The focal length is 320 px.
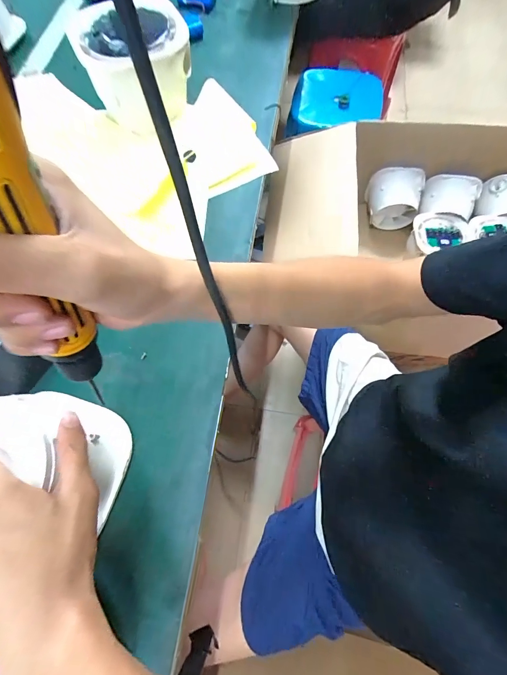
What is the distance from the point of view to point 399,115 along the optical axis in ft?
5.16

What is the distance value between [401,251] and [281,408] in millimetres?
597

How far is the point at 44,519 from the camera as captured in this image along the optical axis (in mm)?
193

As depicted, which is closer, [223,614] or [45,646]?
[45,646]

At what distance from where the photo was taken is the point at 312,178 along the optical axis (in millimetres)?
907

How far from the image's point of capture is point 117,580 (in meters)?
0.28

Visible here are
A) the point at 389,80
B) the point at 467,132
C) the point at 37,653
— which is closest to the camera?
the point at 37,653

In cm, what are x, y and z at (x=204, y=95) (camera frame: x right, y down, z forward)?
(-7.1, -34.7, 46.6)

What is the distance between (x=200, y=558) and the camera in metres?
0.79

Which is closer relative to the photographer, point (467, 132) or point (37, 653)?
point (37, 653)

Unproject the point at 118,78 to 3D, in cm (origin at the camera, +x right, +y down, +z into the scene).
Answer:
(-16.0, -30.6, 38.1)

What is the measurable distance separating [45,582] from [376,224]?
3.340 feet

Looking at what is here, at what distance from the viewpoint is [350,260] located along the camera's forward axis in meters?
0.30

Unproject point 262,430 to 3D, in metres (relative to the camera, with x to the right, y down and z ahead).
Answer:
(0.029, 0.297, 1.018)

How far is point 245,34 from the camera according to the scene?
0.52 meters

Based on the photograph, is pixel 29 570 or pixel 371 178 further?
pixel 371 178

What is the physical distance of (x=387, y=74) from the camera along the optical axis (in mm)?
1341

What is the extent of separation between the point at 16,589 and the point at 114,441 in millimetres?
143

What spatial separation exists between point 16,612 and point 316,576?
0.42 meters

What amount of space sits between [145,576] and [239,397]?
0.72 m

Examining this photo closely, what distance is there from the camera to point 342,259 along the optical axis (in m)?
0.30

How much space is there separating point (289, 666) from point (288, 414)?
1.923ft

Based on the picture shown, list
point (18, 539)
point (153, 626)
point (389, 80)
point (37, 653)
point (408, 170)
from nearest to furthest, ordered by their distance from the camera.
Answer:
1. point (37, 653)
2. point (18, 539)
3. point (153, 626)
4. point (408, 170)
5. point (389, 80)
